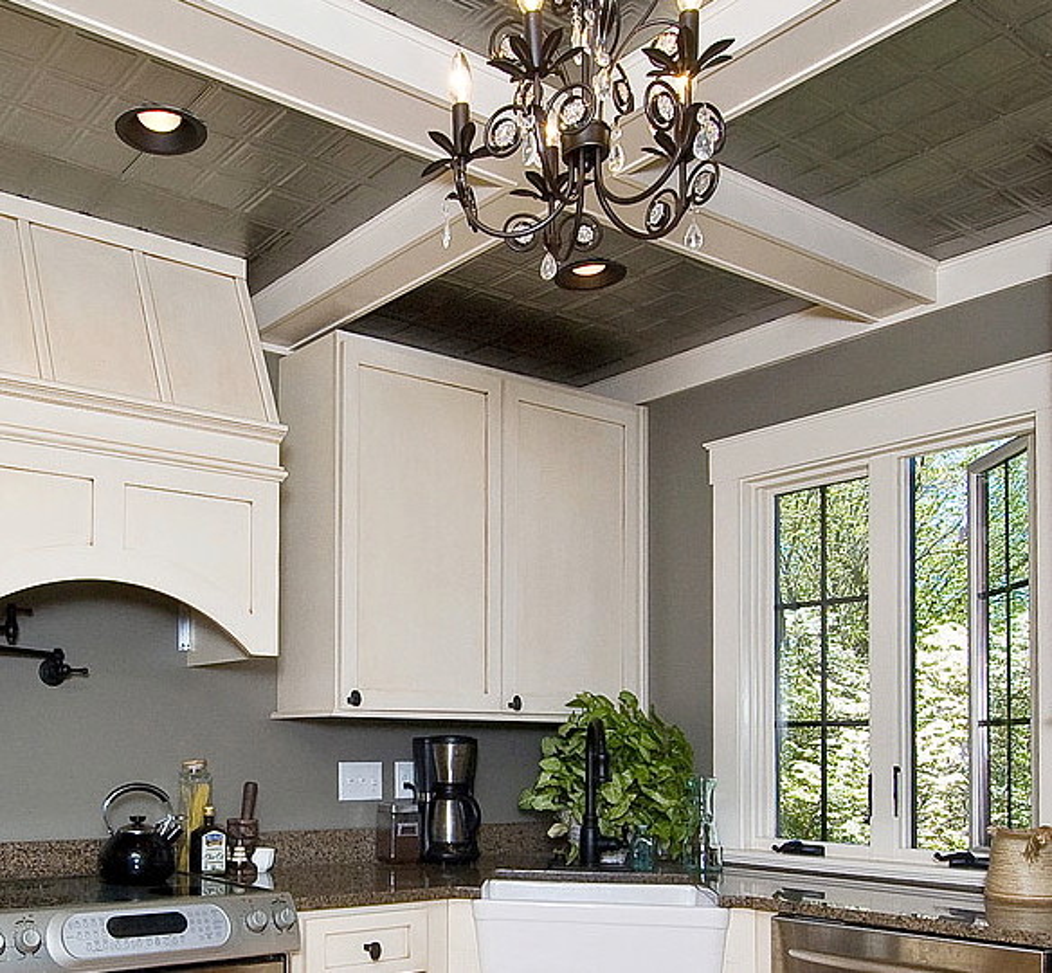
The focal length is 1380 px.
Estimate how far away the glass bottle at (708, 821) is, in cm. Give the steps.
Endpoints: (710, 777), (710, 873)
True span ≈ 26.8 cm
Span in pixels = 873 − 777 = 96 px
Distance = focal length × true span / span in pixels = 1380 × 26.8 / 96 = 385.2 cm
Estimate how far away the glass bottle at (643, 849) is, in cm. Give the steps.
Endpoints: (642, 825), (642, 872)
True span ≈ 12.6 cm
Span in pixels = 872 − 825 = 47 px
Distance = focal length × true span / span in pixels = 1380 × 12.6 / 47 = 370.0 cm
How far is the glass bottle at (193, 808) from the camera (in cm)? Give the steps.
Endpoints: (188, 759), (188, 872)
True span ≈ 28.3 cm
Span in pixels = 872 − 759 = 113 px
Distance = focal length × true span / span in pixels = 1380 × 28.3 / 113 = 345.6 cm
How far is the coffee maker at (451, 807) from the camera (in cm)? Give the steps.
Endpoints: (444, 734), (449, 864)
True span ≈ 36.8 cm
Span in pixels = √((449 − 444)² + (864 − 734)²) = 130 px
Distance = focal length × true span / span in pixels = 1380 × 36.8 / 130 = 390.6 cm
